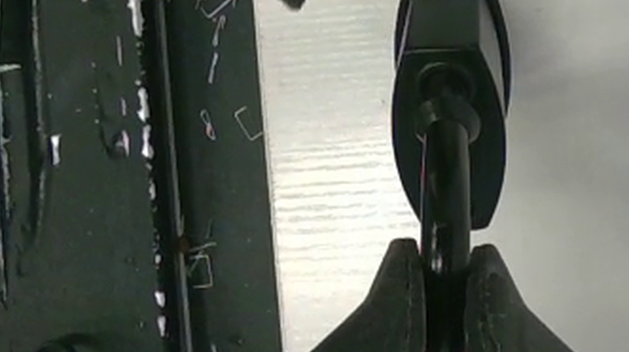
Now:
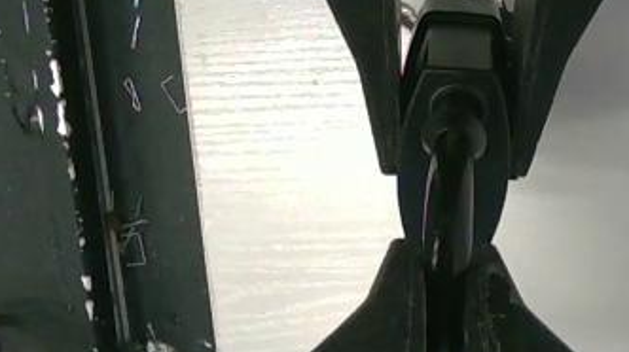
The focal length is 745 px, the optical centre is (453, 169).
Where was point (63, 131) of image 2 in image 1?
[147, 153]
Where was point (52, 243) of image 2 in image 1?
[129, 261]
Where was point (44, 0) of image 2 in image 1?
[137, 36]
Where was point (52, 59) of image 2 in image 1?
[140, 88]
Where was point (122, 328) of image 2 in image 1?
[186, 350]
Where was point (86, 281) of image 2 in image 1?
[160, 297]
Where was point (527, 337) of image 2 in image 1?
on the gripper
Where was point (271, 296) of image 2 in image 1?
[338, 305]
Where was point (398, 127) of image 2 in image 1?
moved
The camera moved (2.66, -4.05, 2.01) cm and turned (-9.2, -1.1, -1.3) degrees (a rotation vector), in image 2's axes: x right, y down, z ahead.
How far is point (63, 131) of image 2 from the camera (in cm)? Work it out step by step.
Match in image 1: (147, 153)
Lens distortion: small
With the camera's turn undone = (147, 153) rotated by (9.2, 1.1, 1.3) degrees = (160, 26)
Shift in y = 26 - 131 = -105 px
Pixels from centre = 26 - 169 = -143 px
Depth = (focal length * move down - pixels from centre * move ahead) / shift = (745 * (-4.05) - (-143) * 2.01) / (-105) = (-3017.25 - (-287.43)) / (-105) = -2729.82 / (-105) = 26.0 cm
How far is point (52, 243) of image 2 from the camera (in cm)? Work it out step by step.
Match in image 1: (129, 261)
Lens distortion: small
With the camera's turn undone = (129, 261) rotated by (9.2, 1.1, 1.3) degrees = (147, 134)
Shift in y = 134 - 243 = -109 px
Pixels from centre = 134 - 169 = -35 px
Depth = (focal length * move down - pixels from centre * move ahead) / shift = (745 * (-4.05) - (-35) * 2.01) / (-109) = (-3017.25 - (-70.35)) / (-109) = -2946.9 / (-109) = 27.0 cm
